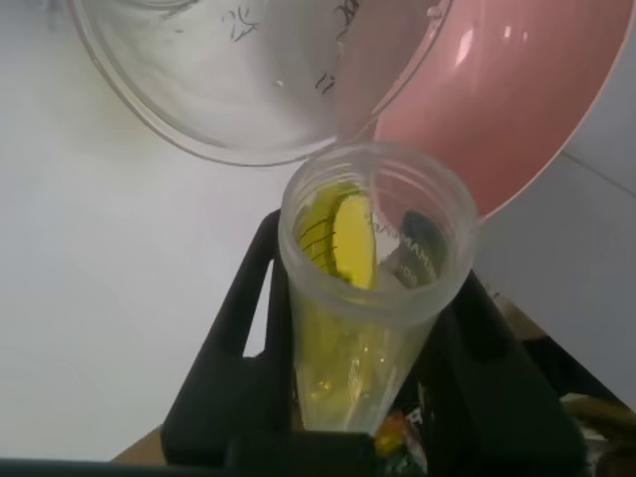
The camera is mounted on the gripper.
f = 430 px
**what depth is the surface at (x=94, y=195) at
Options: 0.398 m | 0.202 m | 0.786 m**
0.202 m

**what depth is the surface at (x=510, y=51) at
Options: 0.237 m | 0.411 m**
0.237 m

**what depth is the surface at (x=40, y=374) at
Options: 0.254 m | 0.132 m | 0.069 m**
0.254 m

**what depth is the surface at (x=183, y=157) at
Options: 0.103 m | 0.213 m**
0.213 m

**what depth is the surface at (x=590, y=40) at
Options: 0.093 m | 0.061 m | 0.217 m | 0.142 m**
0.217 m

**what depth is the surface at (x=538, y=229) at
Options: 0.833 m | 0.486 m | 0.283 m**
0.486 m

